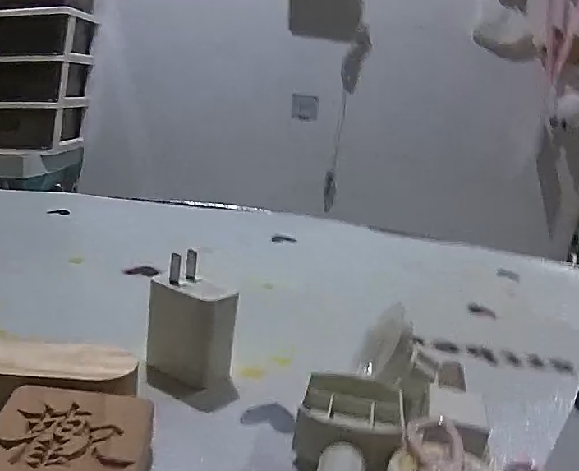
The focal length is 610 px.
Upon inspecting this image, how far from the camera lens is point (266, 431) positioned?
27.3cm

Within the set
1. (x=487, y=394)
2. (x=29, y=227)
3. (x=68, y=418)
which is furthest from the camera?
(x=29, y=227)

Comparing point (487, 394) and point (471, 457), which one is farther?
point (487, 394)

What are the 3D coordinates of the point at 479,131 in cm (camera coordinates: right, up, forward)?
(39.9, 23.9, 127.1)

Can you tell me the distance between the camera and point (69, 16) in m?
1.048

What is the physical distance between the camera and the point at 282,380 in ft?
1.077

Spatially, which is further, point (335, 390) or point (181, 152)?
point (181, 152)

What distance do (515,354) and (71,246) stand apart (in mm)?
378

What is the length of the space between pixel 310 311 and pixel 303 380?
4.32 inches

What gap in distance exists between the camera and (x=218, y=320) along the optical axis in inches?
11.86

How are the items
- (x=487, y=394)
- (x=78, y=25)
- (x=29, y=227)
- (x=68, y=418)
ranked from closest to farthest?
(x=68, y=418) → (x=487, y=394) → (x=29, y=227) → (x=78, y=25)

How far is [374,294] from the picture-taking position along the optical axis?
501 mm

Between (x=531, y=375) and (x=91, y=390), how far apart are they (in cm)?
28.7

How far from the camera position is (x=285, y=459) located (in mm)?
254

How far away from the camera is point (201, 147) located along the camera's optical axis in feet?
4.255

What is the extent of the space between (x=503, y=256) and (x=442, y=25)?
68.6 cm

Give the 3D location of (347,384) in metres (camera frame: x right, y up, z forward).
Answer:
(0.029, -0.073, 0.296)

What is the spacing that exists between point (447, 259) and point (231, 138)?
2.397ft

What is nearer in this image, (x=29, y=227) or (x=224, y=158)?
(x=29, y=227)

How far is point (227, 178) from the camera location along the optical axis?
1.309 metres

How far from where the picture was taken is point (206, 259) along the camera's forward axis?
1.735 feet

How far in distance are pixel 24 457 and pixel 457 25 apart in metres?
1.238

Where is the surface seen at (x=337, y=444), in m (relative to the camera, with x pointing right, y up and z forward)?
(0.020, -0.086, 0.243)
